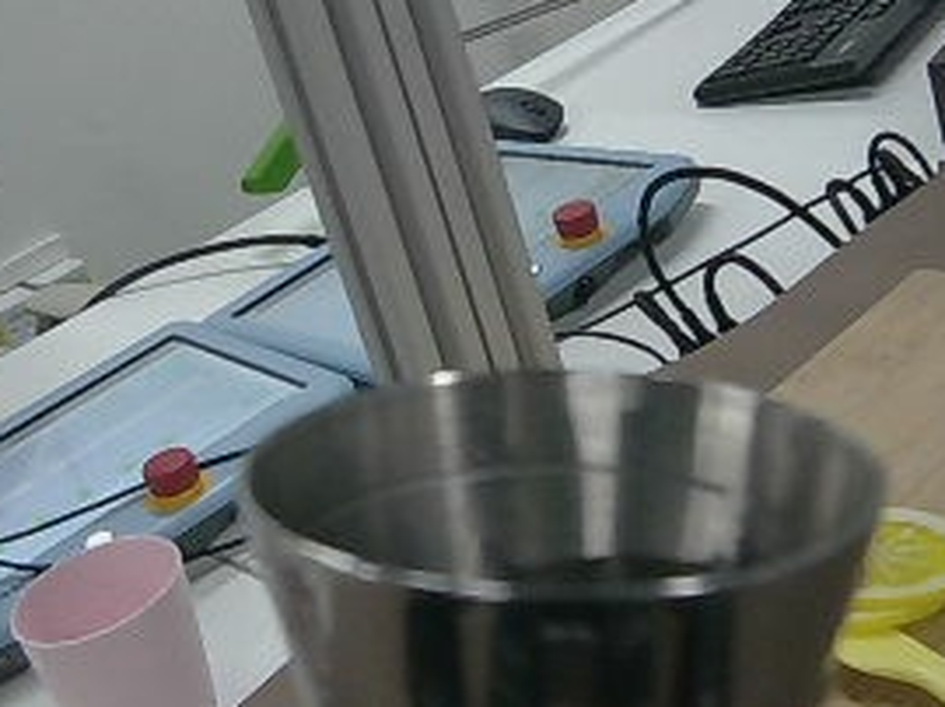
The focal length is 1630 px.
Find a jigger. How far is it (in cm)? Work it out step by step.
Location: (558, 593)
Opposite edges: (302, 687), (820, 687)
Apparent size = 820 - 302 = 518 px
Actual size ≈ 4.0 cm
Depth = focal length · actual size / apparent size = 1630 · 4.0 / 518 = 12.6 cm
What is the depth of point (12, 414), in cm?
101.9
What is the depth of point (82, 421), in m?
0.99
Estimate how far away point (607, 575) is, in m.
0.15
